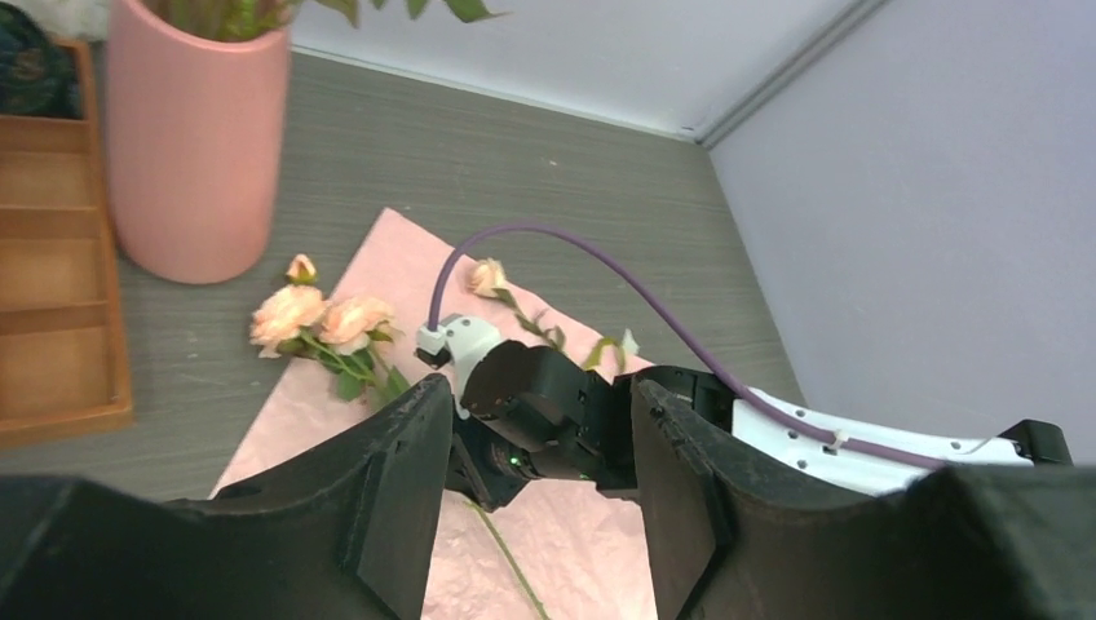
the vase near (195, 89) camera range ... 0.320 meters
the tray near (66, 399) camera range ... 0.420 meters
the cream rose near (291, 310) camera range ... 0.484 meters
